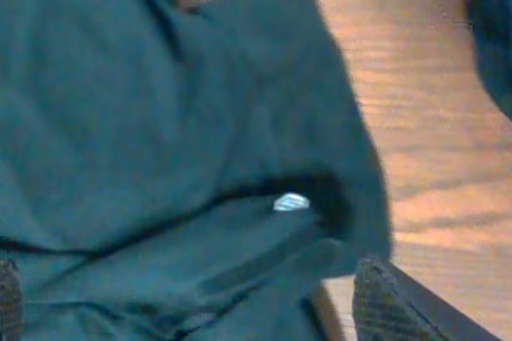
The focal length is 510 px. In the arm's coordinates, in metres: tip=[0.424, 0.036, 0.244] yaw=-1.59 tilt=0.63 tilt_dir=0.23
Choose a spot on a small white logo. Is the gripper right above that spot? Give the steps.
Small white logo: at (291, 201)
Spot straight below the gripper: (248, 234)
Error right in the image ≈ 0.026 m
Error up in the image ≈ 0.018 m
Image right, in the arm's axes = (cos(yaw), sin(yaw)) = (cos(-1.59), sin(-1.59)) = (-0.019, -1.000)
Image up, in the arm's axes = (-sin(yaw), cos(yaw)) = (1.000, -0.019)
Move = error right × image right + error up × image up = 0.026 × (-0.019, -1.000) + 0.018 × (1.000, -0.019) = (0.018, -0.026) m
Target = tip + move = (0.424, 0.036) + (0.018, -0.026) = (0.442, 0.010) m
Length of the move = √(0.018² + (-0.026)²) = 0.032 m
Lined up (within 0.02 m)? 0.032 ≥ 0.02, so no
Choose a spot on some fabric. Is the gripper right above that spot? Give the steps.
Fabric: at (43, 120)
Spot straight below the gripper: (248, 234)
Error right in the image ≈ -0.149 m
Error up in the image ≈ 0.076 m
Image right, in the arm's axes = (cos(yaw), sin(yaw)) = (cos(-1.59), sin(-1.59)) = (-0.019, -1.000)
Image up, in the arm's axes = (-sin(yaw), cos(yaw)) = (1.000, -0.019)
Move = error right × image right + error up × image up = -0.149 × (-0.019, -1.000) + 0.076 × (1.000, -0.019) = (0.079, 0.148) m
Target = tip + move = (0.424, 0.036) + (0.079, 0.148) = (0.503, 0.184) m
Length of the move = √(0.079² + 0.148²) = 0.168 m
Lined up (within 0.02 m)? 0.168 ≥ 0.02, so no
